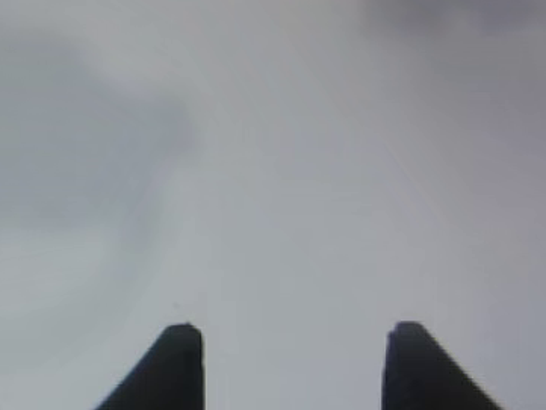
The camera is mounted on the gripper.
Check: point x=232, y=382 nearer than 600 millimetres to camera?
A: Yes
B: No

A

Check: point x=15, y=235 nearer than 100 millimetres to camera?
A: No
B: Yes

A

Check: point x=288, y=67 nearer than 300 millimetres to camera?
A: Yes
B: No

A

